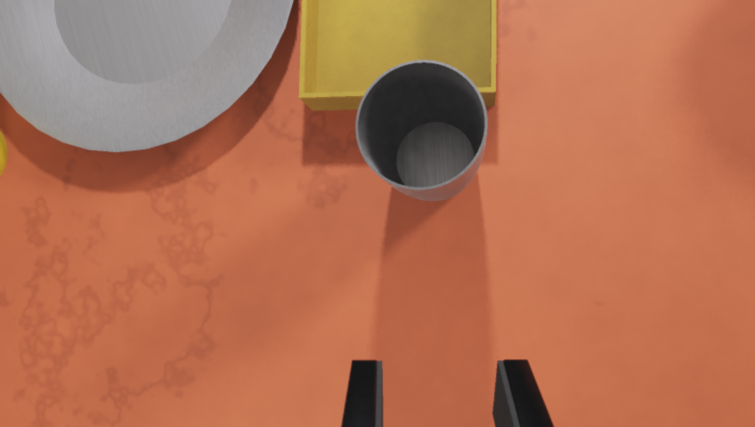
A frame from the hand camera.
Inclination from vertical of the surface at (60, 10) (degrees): 90
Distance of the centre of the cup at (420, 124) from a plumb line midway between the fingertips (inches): 3.8
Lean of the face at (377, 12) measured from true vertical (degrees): 90
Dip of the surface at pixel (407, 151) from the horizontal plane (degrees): 0
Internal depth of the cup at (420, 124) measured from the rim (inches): 3.8
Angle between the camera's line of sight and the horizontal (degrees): 79
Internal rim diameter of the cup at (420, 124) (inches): 2.4
